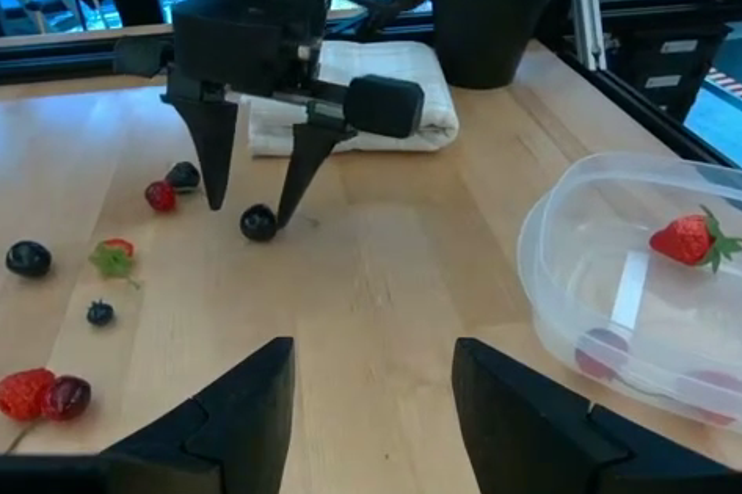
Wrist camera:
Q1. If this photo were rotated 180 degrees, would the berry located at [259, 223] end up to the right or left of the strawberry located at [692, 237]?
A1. right

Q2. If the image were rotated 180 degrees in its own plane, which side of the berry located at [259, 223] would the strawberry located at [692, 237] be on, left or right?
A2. left

